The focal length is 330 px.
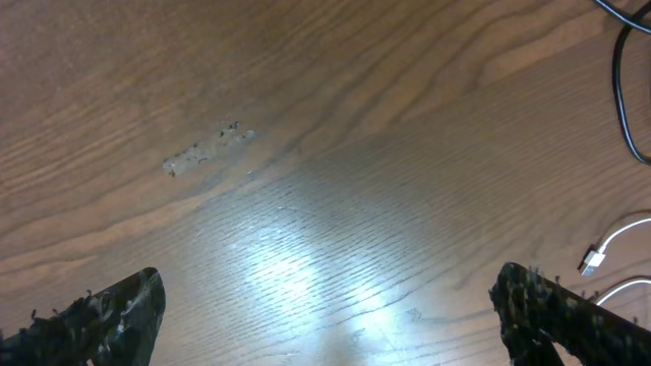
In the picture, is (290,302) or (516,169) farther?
(290,302)

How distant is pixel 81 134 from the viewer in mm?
265

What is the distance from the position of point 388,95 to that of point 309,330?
0.785 ft

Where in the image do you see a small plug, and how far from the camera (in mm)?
(591, 261), 313 mm

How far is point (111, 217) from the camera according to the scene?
0.287m

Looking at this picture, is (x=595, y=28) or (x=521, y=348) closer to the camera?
(x=521, y=348)

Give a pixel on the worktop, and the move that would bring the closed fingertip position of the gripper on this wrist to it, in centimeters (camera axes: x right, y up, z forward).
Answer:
(304, 203), offset (-1.5, 1.5, 19.6)

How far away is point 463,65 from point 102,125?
29.3 centimetres

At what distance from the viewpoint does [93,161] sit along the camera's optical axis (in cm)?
27.2

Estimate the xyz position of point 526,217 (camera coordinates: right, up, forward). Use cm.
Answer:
(18.9, -3.3, 30.3)

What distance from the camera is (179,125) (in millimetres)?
266

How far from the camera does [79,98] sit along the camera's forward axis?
0.256m

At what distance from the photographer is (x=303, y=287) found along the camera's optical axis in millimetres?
316

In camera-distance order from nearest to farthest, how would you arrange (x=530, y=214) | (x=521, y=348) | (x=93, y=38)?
(x=521, y=348) → (x=93, y=38) → (x=530, y=214)

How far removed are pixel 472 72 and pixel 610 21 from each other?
0.365 ft

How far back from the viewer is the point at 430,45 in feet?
0.838

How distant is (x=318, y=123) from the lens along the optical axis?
0.270 m

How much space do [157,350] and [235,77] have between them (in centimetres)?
28.1

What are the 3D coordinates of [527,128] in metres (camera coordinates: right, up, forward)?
(0.174, 0.045, 0.278)
